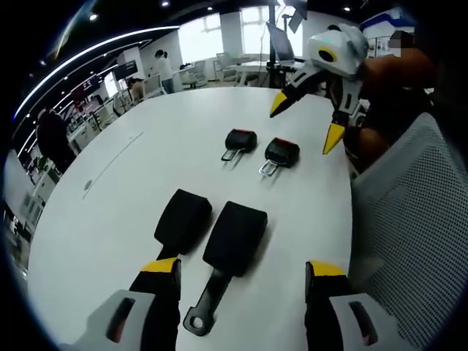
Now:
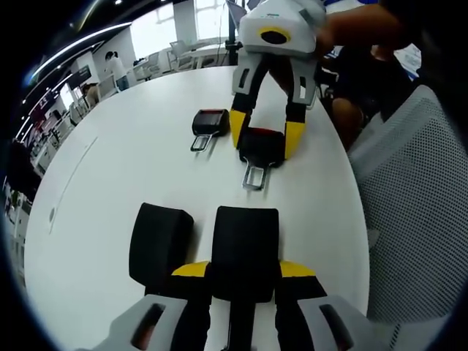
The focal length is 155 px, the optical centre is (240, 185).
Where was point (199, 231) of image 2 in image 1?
[214, 218]
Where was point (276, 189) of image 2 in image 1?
[280, 199]
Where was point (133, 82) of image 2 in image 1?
[178, 86]
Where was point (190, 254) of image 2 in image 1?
[204, 231]
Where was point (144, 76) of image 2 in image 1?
[189, 81]
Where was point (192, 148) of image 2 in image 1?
[222, 158]
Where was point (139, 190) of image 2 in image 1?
[175, 181]
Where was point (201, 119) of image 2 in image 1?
[233, 137]
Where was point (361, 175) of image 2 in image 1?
[363, 200]
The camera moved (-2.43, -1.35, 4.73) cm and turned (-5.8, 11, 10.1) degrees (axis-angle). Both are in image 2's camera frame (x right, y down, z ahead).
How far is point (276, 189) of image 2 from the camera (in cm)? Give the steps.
Match in image 1: (280, 199)
Lens distortion: small
With the camera's turn undone = (280, 199) rotated by (5.8, -11, -10.1) degrees = (250, 179)
Shift in x = 250 - 276 = -26 px
Pixels from centre = 250 - 240 = 10 px
Depth = (focal length × move right - pixels from centre × move ahead) / shift = (155 × (-2.43) - 10 × 4.73) / (-26) = (-376.65 - 47.3) / (-26) = -423.95 / (-26) = 16.3 cm
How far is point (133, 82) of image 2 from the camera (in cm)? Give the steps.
Match in image 1: (178, 86)
Lens distortion: too large to triangulate
Depth ≈ 254.7 cm
